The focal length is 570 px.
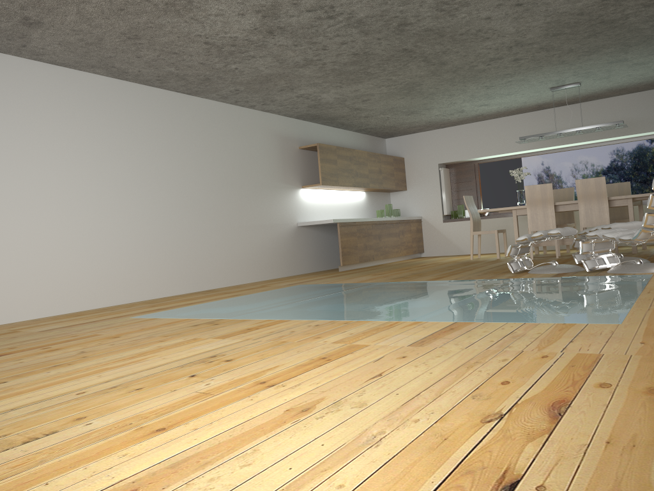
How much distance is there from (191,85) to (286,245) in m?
2.86

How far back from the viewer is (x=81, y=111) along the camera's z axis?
5806mm

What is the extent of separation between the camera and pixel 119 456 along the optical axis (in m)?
1.48

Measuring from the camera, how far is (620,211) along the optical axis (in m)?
8.78

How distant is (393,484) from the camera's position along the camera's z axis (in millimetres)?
1179

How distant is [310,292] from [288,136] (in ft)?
12.5

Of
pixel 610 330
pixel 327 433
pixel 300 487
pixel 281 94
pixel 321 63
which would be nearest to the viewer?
pixel 300 487

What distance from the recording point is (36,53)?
17.2ft

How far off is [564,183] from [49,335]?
29.1ft

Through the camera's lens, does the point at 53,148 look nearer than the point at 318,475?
No

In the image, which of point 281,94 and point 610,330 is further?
point 281,94

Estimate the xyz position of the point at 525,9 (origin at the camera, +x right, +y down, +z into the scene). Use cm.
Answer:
(181, -199, 516)

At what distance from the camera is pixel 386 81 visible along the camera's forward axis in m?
7.21

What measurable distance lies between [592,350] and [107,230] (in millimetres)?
5040

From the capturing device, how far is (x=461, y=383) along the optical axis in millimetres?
1897

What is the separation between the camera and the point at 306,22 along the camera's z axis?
503 centimetres

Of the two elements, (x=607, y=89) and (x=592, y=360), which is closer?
(x=592, y=360)

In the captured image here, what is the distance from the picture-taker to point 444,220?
10.9 m

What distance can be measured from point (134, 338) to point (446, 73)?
17.0 feet

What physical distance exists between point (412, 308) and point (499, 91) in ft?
17.8

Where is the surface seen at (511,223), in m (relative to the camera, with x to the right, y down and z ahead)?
(3.34, -0.09, 10.24)

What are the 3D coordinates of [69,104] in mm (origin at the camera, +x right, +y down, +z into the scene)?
(-2594, -1246, 5698)

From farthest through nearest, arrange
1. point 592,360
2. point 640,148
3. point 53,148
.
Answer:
point 640,148
point 53,148
point 592,360
